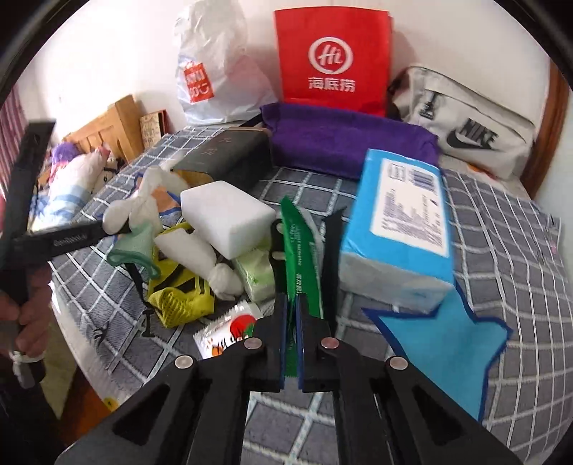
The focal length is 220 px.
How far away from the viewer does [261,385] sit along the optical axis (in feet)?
0.215

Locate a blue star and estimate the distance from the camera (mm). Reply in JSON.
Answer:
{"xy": [440, 343], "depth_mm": 138}

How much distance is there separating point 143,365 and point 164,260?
4.14 inches

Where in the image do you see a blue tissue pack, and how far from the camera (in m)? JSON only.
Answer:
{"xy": [397, 221], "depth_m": 0.153}

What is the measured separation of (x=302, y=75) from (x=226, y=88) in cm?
16.0

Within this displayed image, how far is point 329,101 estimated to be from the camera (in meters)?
0.388

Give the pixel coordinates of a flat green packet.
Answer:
(299, 250)

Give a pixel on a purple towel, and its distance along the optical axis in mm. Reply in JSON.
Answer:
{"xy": [340, 139], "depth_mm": 356}

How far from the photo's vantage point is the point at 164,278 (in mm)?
185

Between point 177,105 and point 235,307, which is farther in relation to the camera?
point 177,105

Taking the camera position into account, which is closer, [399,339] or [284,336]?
[284,336]

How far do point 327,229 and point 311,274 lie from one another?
0.283 feet

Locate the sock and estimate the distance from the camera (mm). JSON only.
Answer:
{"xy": [132, 207], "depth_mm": 148}

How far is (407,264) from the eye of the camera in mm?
132

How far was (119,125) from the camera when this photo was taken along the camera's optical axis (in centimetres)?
62.0

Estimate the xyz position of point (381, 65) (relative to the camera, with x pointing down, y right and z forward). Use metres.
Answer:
(-0.336, 0.170, 0.287)

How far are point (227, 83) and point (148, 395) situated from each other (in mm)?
489

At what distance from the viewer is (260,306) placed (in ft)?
0.566

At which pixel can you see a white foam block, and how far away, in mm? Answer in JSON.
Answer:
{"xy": [225, 214], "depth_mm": 162}

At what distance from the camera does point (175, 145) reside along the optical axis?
15.92 inches

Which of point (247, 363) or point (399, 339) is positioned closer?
point (247, 363)

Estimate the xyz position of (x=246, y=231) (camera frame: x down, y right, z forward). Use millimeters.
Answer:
(-9, -33, 161)

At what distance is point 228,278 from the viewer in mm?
167
